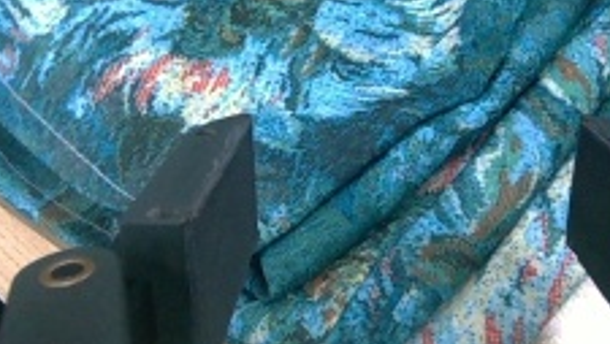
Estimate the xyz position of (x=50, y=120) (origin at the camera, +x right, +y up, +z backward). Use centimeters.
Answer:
(-5.9, 1.2, -14.3)

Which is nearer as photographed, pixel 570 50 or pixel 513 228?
pixel 513 228

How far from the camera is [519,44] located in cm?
13.4

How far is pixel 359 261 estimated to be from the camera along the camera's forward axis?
0.111 metres

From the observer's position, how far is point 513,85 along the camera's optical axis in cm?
13.1

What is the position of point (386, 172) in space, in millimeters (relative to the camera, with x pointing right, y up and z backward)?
(17, 0, -119)

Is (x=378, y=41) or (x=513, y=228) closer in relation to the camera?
(x=513, y=228)

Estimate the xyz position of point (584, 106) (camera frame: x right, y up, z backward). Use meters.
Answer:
(0.065, 0.015, -0.130)

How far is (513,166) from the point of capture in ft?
0.396

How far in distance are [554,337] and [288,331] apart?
5.4cm

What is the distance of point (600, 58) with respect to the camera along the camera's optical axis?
137 millimetres

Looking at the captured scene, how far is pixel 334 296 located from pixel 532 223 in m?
0.044

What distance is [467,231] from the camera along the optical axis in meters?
0.112

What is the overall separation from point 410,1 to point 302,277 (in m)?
0.083

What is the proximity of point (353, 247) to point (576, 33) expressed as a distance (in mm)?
83

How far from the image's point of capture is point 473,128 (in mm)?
126

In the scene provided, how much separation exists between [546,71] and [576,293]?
5.2 cm

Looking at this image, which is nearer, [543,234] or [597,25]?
[543,234]

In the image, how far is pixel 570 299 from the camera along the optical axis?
0.119 metres

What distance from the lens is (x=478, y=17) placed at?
140 millimetres

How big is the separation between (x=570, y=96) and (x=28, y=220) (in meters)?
0.133
